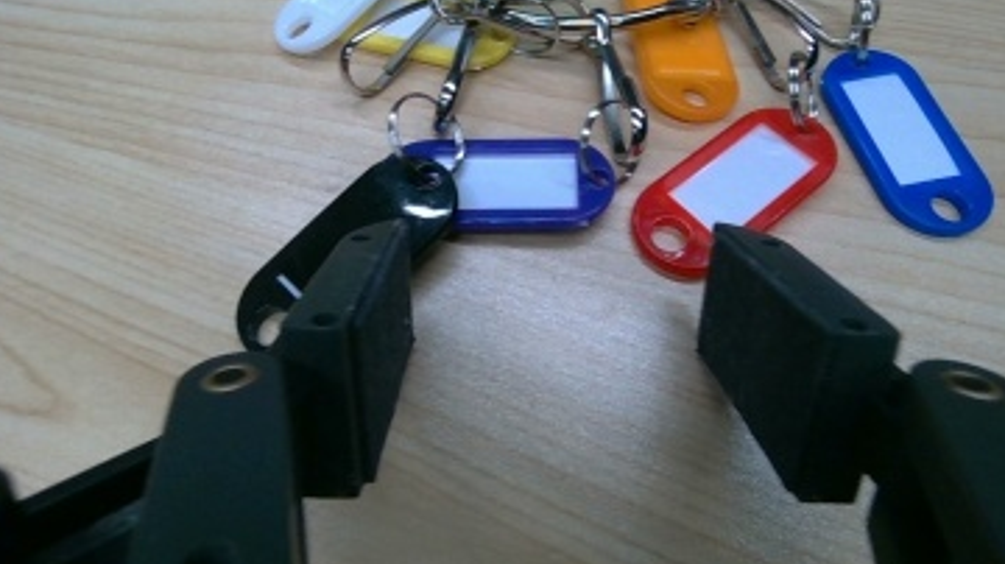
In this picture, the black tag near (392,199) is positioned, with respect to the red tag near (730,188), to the left.
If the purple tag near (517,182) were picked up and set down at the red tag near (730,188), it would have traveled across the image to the right.
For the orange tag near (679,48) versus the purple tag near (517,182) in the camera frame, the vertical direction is up.
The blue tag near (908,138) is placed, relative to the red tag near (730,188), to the right in this shot.
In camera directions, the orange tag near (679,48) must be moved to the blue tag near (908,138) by 4.6 centimeters right, 2.2 centimeters down and 1.0 centimeters back.
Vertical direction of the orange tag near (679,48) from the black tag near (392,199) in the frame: up
